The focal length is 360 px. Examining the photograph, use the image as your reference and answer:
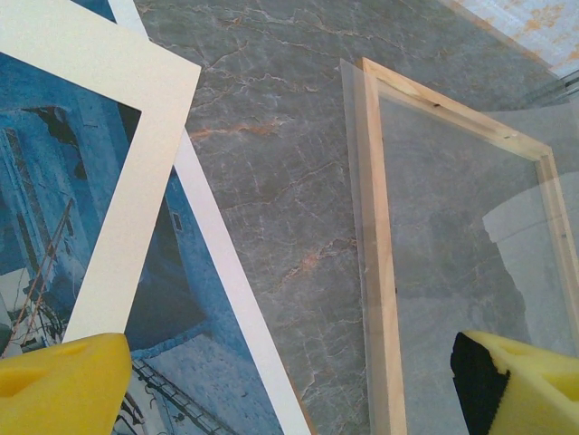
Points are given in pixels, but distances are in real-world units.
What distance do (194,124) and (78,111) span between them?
2.55 inches

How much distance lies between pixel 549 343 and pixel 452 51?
0.354 meters

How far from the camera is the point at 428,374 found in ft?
0.909

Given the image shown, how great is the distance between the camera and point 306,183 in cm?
26.2

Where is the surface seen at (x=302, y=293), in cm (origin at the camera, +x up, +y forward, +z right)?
(-5.0, 23.7, 1.2)

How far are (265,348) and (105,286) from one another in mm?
96

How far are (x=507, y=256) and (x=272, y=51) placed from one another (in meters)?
0.320

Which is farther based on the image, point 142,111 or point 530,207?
point 530,207

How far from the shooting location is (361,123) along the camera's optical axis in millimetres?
300

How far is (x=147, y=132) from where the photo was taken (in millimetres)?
208

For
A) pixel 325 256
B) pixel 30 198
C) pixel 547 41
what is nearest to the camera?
pixel 30 198

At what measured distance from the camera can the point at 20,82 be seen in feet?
0.592

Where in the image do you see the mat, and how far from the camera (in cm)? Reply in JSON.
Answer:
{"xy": [136, 86], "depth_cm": 21.2}

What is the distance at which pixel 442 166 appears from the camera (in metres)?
0.358

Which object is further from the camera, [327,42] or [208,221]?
[327,42]

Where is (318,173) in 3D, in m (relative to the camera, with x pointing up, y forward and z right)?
(0.034, 0.271, 0.026)

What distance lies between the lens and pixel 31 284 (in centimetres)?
16.2

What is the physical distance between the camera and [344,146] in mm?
292
